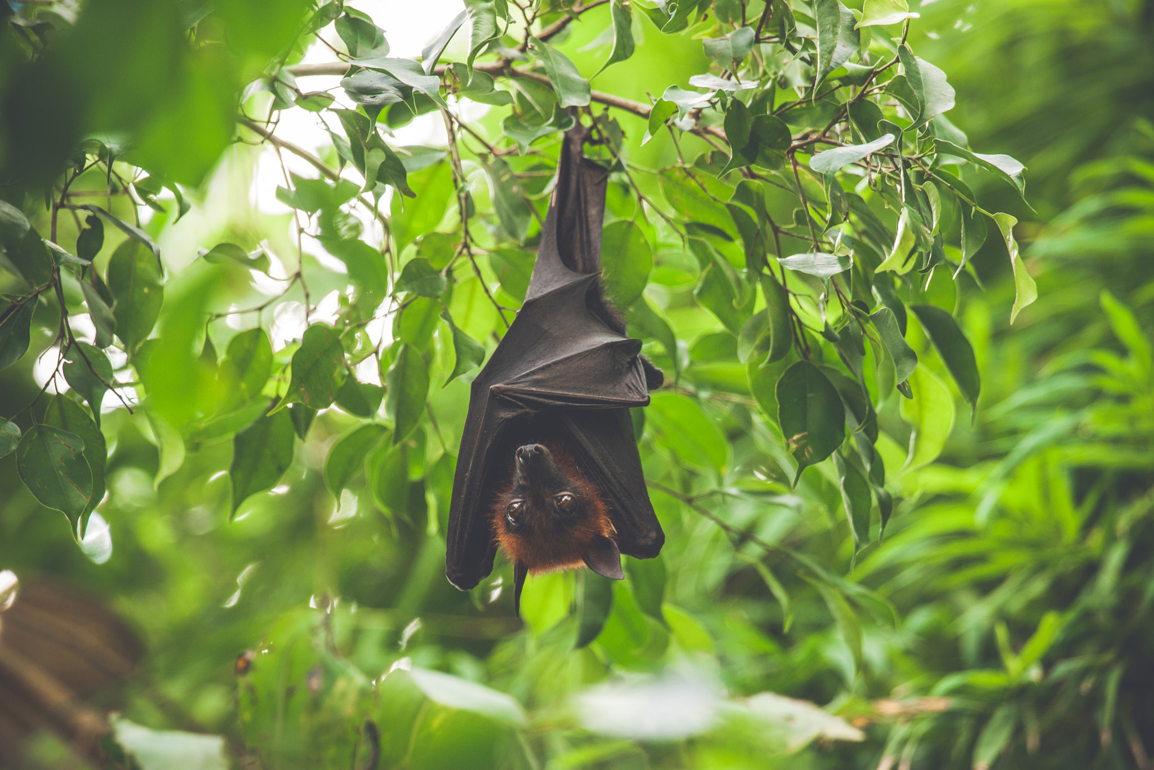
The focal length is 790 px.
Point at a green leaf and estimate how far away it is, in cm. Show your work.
Position in the image: (91, 451)
Opposite edges: (66, 396), (83, 536)
Apparent size = sqrt((83 - 66)**2 + (536 - 396)**2) = 141 px
Physical size ~ 7.1 cm
Distance = focal length * physical size / apparent size = 790 * 7.1 / 141 = 39.8 cm
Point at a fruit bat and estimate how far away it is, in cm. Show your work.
Position in the image: (556, 415)
Opposite edges: (518, 609), (587, 131)
Apparent size = sqrt((587 - 518)**2 + (609 - 131)**2) = 483 px
Physical size ~ 29.9 cm
Distance = focal length * physical size / apparent size = 790 * 29.9 / 483 = 48.9 cm
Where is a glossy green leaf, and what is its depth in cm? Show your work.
Position in the image: (809, 415)
Opposite edges: (802, 362), (815, 463)
Apparent size = sqrt((815 - 802)**2 + (463 - 362)**2) = 102 px
Physical size ~ 5.2 cm
Distance = focal length * physical size / apparent size = 790 * 5.2 / 102 = 40.3 cm
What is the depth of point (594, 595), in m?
0.53
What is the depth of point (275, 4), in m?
0.21
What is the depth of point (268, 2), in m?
0.21
